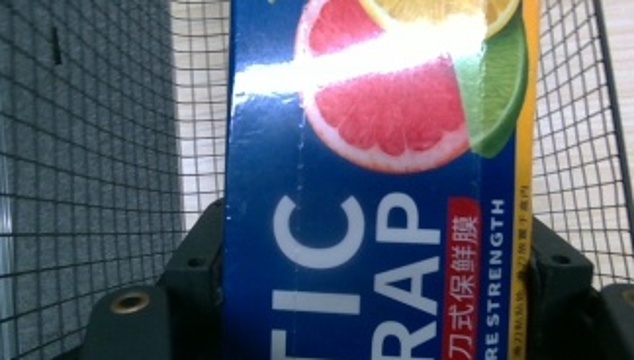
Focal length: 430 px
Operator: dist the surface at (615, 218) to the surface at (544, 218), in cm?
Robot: Around 5.6 cm
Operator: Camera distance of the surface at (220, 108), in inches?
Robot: Around 13.6 in
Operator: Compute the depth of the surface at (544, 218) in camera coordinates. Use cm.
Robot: Around 32.8 cm
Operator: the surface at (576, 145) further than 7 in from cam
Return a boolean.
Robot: True
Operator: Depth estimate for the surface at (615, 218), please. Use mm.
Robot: Around 328 mm
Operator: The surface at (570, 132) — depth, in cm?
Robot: Around 33.5 cm
